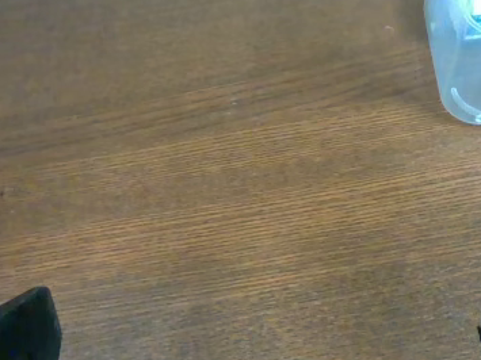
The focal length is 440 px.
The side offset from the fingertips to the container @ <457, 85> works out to 0.108 m to the right.
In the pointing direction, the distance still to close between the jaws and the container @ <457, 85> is 0.181 m.
